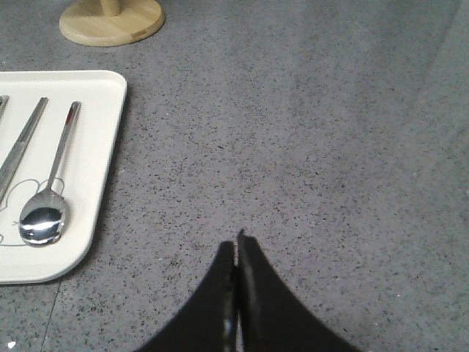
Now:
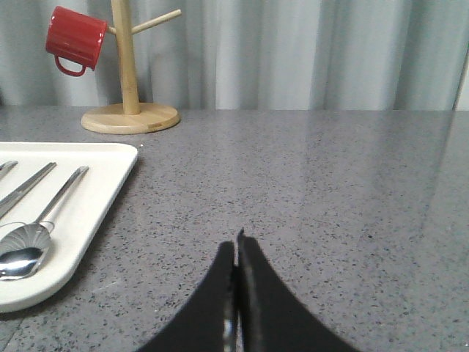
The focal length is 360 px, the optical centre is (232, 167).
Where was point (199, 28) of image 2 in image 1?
out of view
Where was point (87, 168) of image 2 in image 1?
[80, 105]
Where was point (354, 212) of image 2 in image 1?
[333, 156]
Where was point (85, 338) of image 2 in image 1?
[112, 298]
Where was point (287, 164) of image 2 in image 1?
[277, 91]
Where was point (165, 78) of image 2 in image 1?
out of view
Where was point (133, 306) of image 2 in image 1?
[144, 267]
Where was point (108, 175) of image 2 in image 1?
[101, 113]
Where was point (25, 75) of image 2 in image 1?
out of view
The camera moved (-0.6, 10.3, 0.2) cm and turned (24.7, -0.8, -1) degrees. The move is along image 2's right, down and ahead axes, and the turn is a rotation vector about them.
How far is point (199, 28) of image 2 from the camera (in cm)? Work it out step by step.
In image 1: out of view, so can't triangulate
Depth ≈ 61.8 cm
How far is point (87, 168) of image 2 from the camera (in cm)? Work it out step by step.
In image 1: (80, 105)
Lens distortion: small
Without the rotation = (80, 105) rotated by (-24.7, 0.8, 1) degrees = (83, 260)
Disparity in y = 260 − 168 = 92 px
Pixels from centre = 260 − 167 = 93 px
Depth = (focal length × move down − pixels from centre × move ahead) ÷ disparity = (360 × 10.3 − 93 × 0.2) ÷ 92 = (3708 − 18.6) ÷ 92 = 3689.4 ÷ 92 = 40.1 cm
